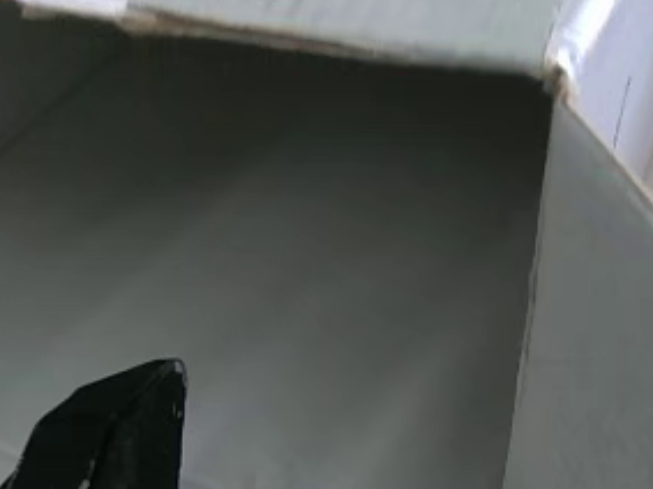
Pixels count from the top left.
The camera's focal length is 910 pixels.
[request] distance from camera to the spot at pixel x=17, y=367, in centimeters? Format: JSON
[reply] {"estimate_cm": 17.2}
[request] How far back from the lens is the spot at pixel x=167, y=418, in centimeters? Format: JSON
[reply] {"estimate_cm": 9.5}
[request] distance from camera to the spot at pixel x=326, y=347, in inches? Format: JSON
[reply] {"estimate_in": 6.6}
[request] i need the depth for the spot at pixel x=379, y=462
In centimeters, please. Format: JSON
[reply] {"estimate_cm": 14.6}
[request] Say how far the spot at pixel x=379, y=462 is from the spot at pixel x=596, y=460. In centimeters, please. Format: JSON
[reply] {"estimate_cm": 7.0}
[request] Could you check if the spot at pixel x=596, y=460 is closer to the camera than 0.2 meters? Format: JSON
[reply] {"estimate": true}
